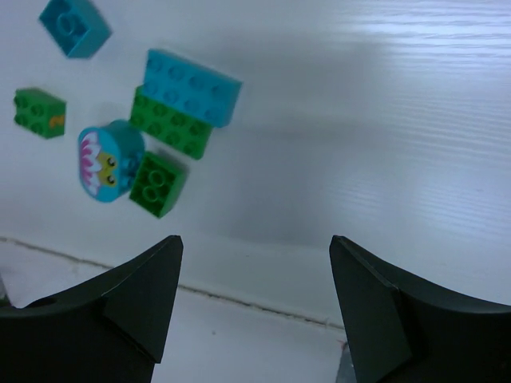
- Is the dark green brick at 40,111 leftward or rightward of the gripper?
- Left
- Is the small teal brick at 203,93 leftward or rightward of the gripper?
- Left
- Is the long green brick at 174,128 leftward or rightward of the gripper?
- Left
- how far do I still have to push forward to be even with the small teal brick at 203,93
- 104 millimeters
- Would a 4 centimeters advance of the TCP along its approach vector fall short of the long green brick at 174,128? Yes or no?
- Yes
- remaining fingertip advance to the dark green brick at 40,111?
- 134 millimeters
